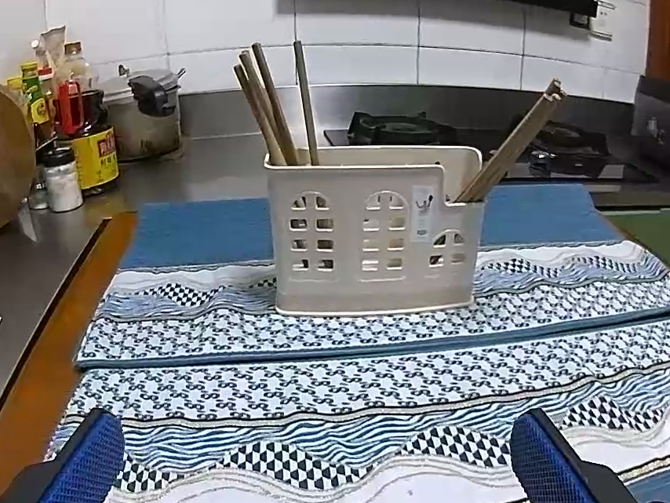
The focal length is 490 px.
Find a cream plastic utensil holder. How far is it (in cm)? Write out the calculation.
Position in the image: (370, 235)
Endpoints: (272, 234), (481, 224)
Size in pixels = sqrt((481 - 272)^2 + (234 - 224)^2) = 209 px
Physical size: about 18.6 cm
Distance from the camera = focal length * physical size / size in pixels = 490 * 18.6 / 209 = 43.6 cm
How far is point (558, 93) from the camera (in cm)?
31.4
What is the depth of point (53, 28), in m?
1.003
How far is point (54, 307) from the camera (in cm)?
52.0
